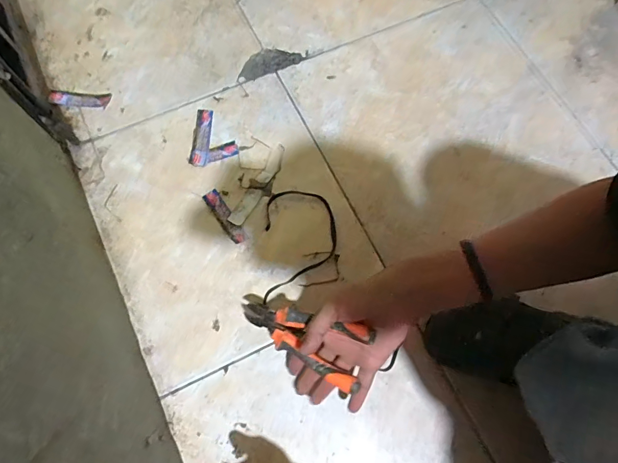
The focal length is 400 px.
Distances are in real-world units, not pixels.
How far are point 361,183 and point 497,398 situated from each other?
0.337 m

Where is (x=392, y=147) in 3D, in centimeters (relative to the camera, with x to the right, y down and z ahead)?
(12.7, -12.8, 62.1)

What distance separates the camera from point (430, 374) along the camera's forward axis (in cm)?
52.1

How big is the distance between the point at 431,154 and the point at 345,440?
419 millimetres

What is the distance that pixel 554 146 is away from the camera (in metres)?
0.644

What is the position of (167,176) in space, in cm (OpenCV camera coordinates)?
(-21.1, -8.2, 59.8)

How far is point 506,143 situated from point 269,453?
56.7 centimetres

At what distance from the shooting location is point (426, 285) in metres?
0.414

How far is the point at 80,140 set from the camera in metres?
0.622

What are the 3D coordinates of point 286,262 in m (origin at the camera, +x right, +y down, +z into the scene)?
(-0.031, 0.043, 0.564)

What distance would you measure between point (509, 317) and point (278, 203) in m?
0.335

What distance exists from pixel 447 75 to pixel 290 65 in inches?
10.24

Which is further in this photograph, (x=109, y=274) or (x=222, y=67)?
(x=222, y=67)

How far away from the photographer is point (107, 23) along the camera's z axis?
70.1 cm

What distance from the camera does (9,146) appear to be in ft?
1.311

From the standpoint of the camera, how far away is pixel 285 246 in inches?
22.43

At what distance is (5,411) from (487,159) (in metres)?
0.642

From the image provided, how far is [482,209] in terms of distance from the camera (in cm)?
58.3

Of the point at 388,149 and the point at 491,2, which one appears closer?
the point at 388,149

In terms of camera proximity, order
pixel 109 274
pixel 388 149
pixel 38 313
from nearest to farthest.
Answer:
pixel 38 313
pixel 109 274
pixel 388 149

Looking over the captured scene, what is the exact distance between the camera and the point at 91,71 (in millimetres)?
664

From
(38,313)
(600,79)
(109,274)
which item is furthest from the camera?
(600,79)

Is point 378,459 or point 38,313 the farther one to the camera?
point 378,459
